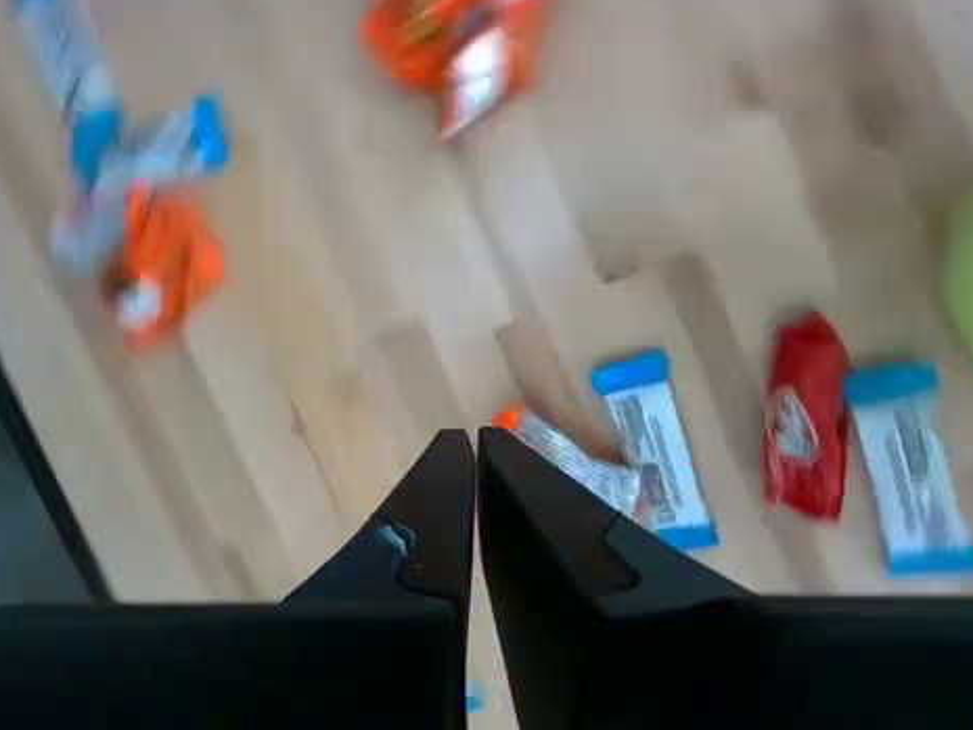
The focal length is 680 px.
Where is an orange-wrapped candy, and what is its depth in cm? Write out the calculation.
Pixel: (455, 28)
Opposite edges: (375, 56), (536, 56)
Apparent size = 536 - 375 = 161 px
True size ~ 7.1 cm
Depth = focal length * true size / apparent size = 680 * 7.1 / 161 = 30.0 cm
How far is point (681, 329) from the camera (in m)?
0.303
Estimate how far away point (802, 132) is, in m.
0.273
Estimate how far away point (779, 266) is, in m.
0.286
